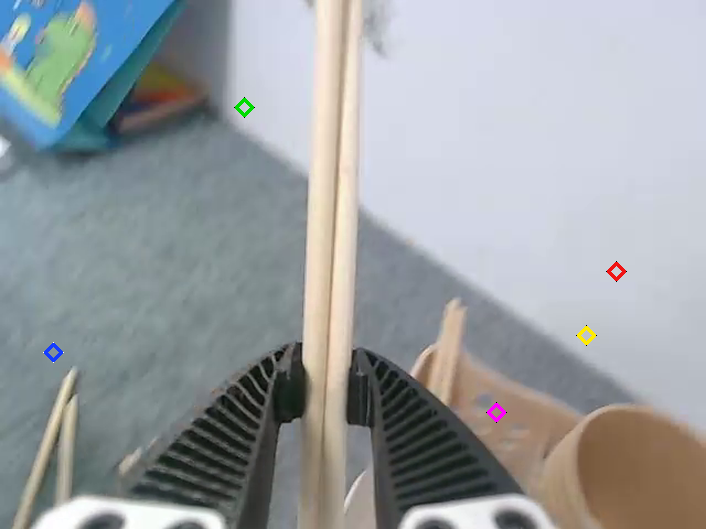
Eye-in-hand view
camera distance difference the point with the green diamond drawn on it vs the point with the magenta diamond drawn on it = 13.3 inches.
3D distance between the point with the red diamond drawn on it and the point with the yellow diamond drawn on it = 3.2 inches.
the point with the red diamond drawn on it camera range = 17.1 inches.
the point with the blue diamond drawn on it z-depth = 14.6 inches.
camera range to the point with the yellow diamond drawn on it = 19.1 inches.
